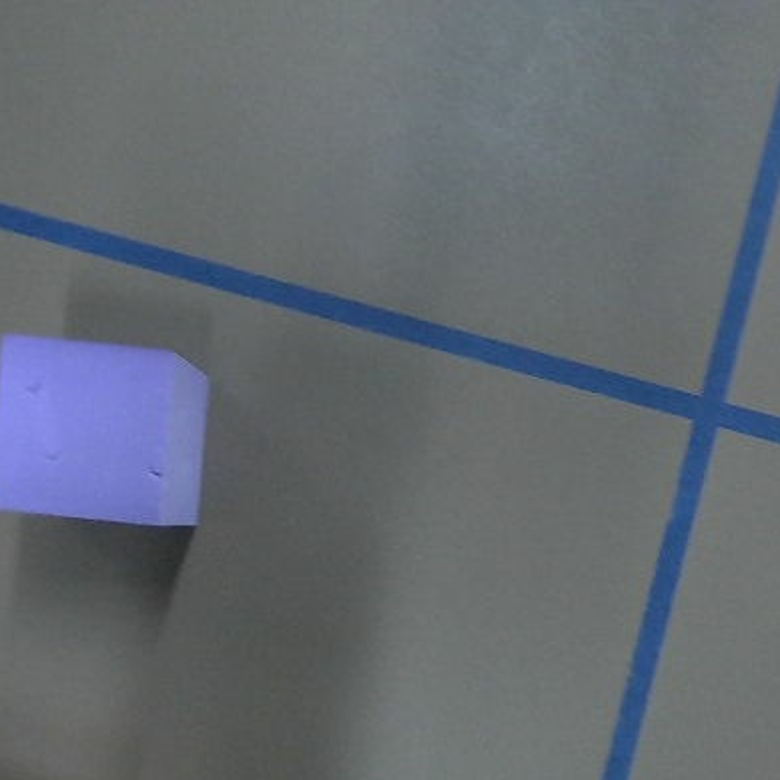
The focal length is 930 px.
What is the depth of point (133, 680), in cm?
37.6
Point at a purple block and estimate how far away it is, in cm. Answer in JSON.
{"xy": [97, 422], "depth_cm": 31.9}
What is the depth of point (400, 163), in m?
0.38
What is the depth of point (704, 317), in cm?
37.4
